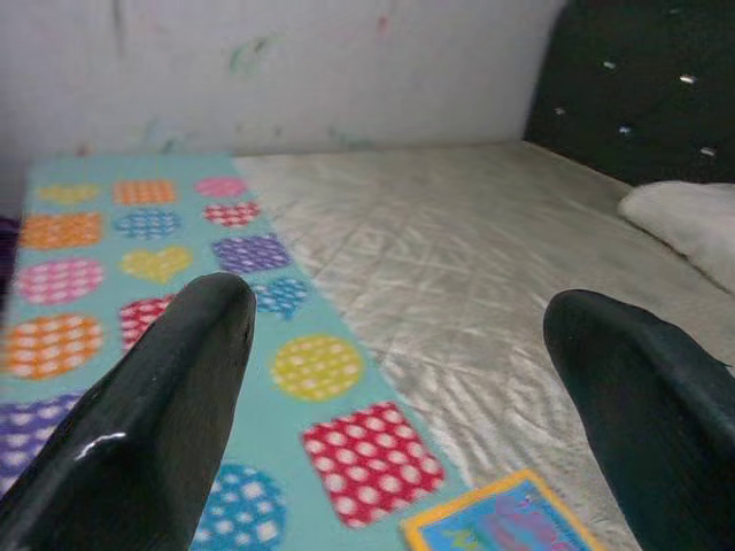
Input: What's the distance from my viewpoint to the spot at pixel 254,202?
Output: It's 109 centimeters away.
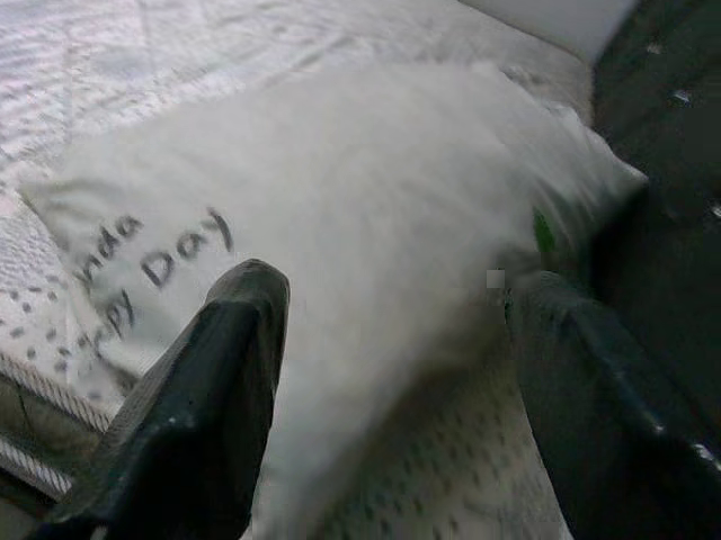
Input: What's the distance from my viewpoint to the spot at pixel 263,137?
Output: It's 32 centimeters away.
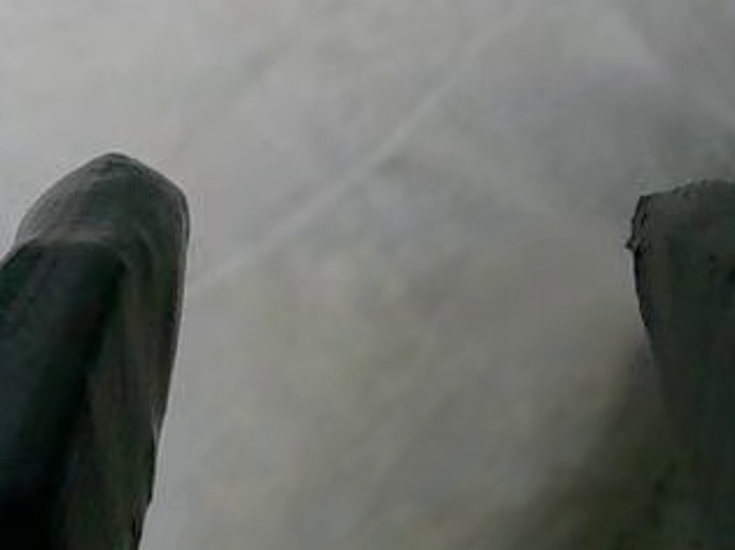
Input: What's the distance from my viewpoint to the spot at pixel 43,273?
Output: It's 7 centimeters away.
